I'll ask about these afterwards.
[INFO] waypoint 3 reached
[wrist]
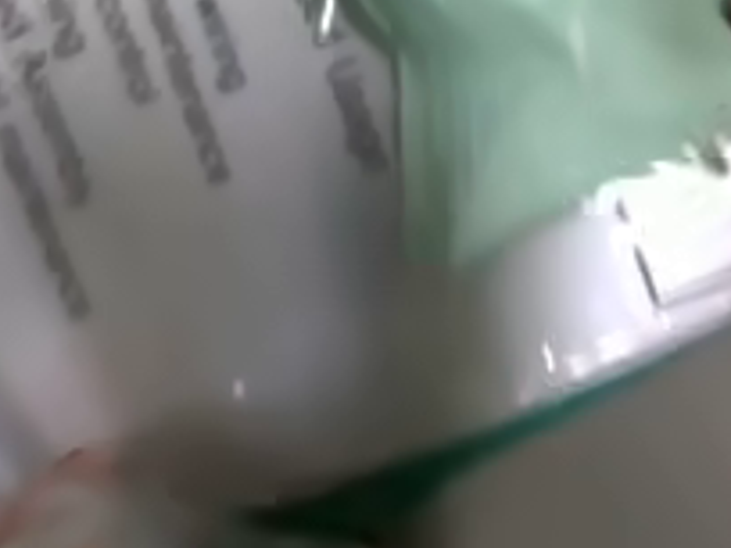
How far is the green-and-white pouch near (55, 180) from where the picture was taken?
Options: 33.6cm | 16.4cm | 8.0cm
8.0cm

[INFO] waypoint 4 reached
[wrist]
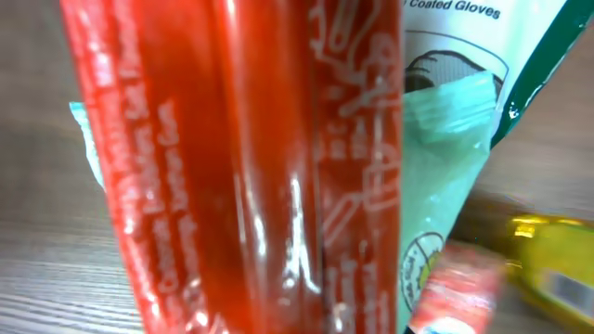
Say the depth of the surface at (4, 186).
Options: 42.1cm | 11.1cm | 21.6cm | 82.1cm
21.6cm

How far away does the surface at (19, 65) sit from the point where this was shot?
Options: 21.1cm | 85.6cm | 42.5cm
21.1cm

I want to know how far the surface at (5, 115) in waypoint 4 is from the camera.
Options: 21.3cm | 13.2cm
21.3cm

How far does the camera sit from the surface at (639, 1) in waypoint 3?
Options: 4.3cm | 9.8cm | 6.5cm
6.5cm

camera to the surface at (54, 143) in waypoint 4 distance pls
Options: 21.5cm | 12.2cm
21.5cm

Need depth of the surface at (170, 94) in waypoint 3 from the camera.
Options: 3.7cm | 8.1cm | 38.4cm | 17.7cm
8.1cm

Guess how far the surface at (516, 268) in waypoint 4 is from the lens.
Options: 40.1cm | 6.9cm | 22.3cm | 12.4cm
22.3cm

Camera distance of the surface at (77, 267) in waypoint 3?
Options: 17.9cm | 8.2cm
8.2cm

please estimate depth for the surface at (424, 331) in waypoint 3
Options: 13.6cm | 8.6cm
8.6cm

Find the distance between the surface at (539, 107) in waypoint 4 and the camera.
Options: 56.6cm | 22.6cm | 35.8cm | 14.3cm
22.6cm

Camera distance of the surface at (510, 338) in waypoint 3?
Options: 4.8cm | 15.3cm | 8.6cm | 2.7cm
8.6cm

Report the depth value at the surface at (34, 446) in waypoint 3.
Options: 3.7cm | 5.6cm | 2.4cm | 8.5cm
8.5cm

